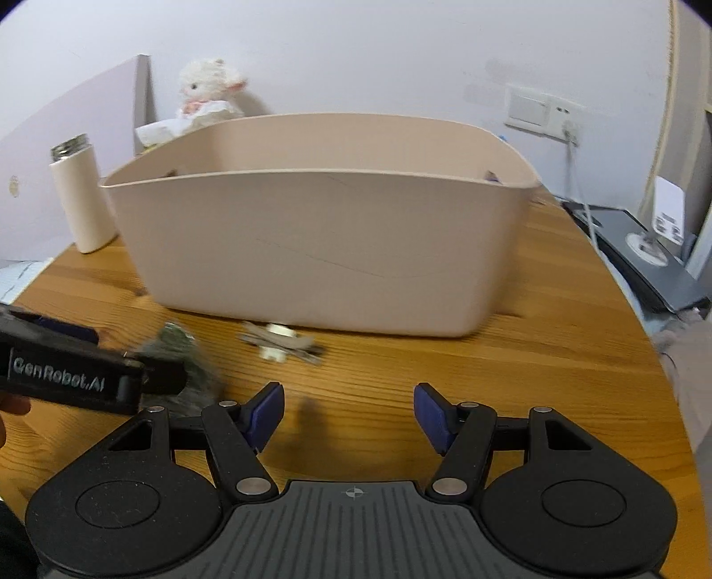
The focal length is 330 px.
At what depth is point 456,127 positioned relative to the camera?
10.98 inches

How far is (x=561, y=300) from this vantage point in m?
0.267

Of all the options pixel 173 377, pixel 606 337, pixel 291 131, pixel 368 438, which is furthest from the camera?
pixel 291 131

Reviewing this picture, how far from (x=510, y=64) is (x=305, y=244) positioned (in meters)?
0.594

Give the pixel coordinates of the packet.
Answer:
(187, 352)

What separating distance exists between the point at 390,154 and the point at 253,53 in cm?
47.0

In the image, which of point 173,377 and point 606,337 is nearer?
point 173,377

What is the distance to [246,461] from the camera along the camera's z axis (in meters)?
0.065

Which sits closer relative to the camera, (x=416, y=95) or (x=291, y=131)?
(x=291, y=131)

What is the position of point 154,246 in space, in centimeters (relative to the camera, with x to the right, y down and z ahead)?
(-13.6, -4.4, 18.8)

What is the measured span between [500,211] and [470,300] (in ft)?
0.206

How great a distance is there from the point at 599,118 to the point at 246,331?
74.2cm

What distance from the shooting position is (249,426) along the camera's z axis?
3.64 inches

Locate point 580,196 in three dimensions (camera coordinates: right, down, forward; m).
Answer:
(0.495, -0.256, 0.585)

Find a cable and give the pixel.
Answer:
[589,220]

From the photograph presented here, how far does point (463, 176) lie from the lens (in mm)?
300

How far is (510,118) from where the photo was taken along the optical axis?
1.689ft

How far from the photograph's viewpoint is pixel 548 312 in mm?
254

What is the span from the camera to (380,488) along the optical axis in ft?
0.188
